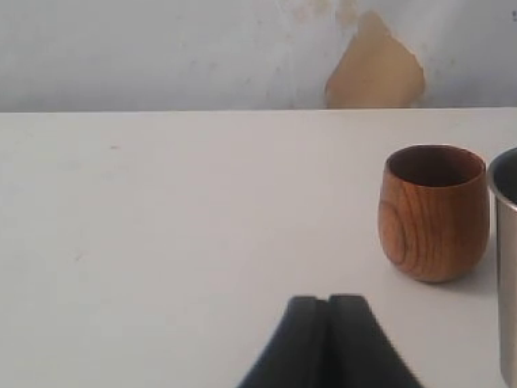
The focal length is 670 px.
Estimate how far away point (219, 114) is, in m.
0.728
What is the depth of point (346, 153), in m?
0.630
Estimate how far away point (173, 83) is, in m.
0.752
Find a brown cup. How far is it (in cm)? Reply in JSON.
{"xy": [433, 208], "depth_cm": 40.5}
